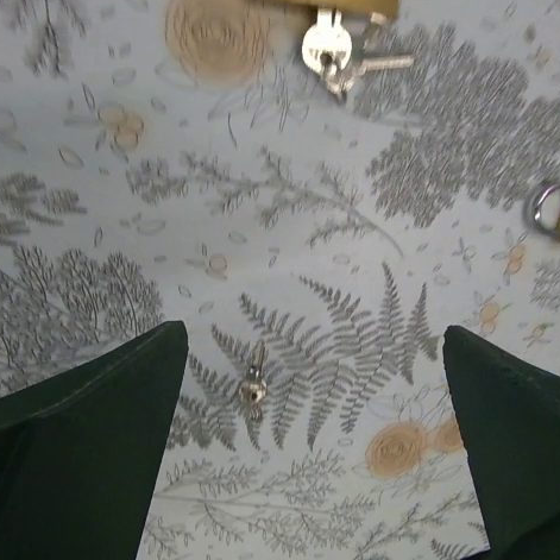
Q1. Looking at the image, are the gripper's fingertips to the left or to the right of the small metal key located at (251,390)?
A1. right

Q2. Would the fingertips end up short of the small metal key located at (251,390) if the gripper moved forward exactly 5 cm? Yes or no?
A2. no

